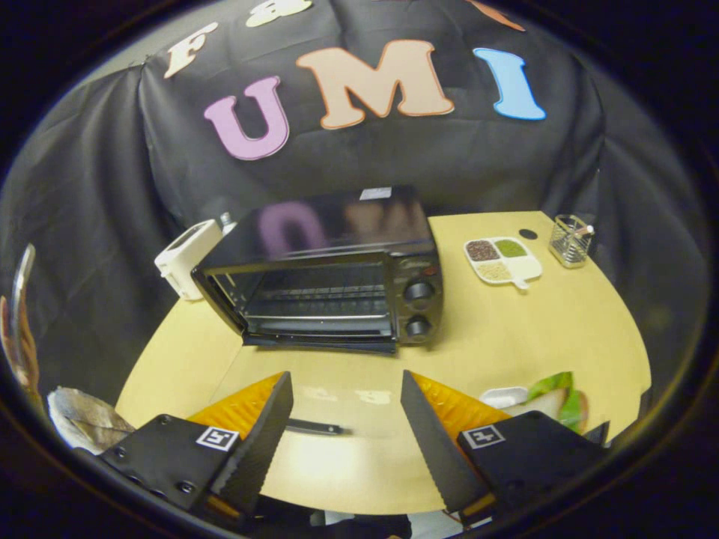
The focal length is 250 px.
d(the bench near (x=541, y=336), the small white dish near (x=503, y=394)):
146 millimeters
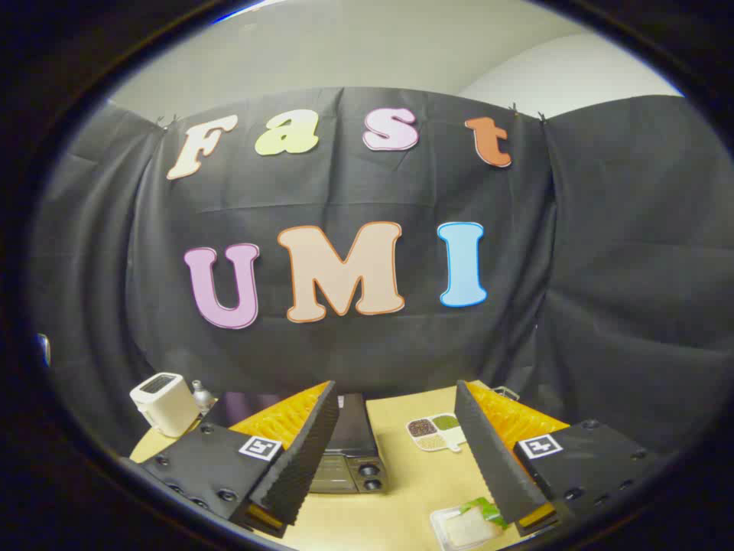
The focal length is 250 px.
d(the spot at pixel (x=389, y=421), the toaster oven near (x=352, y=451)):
376 millimeters
